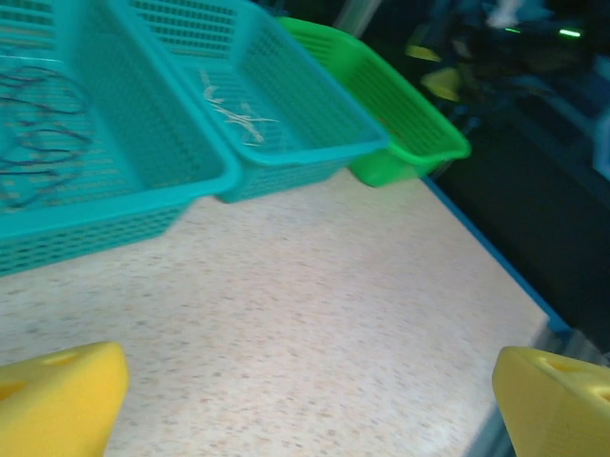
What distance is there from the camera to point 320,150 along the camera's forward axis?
0.400m

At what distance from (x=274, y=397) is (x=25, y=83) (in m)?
0.420

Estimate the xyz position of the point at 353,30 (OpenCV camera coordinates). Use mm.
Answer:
(105, -428, 801)

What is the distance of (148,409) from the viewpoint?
10.39 inches

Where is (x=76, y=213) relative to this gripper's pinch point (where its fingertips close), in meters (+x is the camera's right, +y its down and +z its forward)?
(-0.137, -0.043, 0.125)

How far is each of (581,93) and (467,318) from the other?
396mm

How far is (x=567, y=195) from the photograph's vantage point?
0.610 meters

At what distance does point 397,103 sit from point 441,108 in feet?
0.283

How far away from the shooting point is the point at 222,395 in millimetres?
294

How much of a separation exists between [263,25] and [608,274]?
69.0 cm

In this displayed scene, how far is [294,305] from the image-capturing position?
385 millimetres

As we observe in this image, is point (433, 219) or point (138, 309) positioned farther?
point (433, 219)

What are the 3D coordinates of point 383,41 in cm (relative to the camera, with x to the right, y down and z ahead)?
(16.6, -39.4, 77.7)

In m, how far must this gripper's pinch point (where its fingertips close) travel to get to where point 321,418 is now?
0.263

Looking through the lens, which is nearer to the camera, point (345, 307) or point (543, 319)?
point (345, 307)

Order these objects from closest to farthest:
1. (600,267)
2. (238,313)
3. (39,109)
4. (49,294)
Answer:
(49,294), (238,313), (39,109), (600,267)

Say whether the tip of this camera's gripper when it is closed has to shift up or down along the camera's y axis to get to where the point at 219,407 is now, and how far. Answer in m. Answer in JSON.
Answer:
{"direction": "down", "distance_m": 0.106}

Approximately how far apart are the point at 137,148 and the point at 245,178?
0.387 feet

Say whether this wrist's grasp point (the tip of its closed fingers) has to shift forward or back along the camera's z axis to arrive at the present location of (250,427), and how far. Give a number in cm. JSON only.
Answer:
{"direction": "forward", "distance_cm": 19.5}

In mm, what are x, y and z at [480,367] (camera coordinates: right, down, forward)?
(219, 173, 458)

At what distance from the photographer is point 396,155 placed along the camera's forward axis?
530 mm

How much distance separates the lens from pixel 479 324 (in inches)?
20.19

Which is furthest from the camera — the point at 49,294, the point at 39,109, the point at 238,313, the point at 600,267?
the point at 600,267

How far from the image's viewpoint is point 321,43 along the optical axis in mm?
741

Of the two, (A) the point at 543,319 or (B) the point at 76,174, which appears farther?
(A) the point at 543,319

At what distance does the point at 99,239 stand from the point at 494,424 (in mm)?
443

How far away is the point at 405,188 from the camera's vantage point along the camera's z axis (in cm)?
66.7
